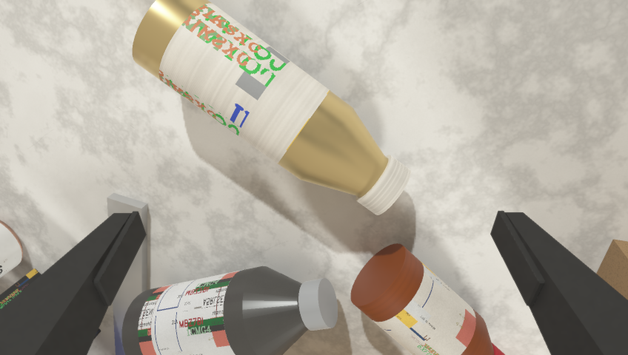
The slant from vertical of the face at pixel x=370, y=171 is 54°.
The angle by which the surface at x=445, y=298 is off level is 75°.
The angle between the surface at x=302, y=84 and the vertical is 21°.
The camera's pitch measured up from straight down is 29°.
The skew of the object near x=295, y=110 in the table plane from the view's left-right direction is 34°.
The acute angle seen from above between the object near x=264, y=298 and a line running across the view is 23°.
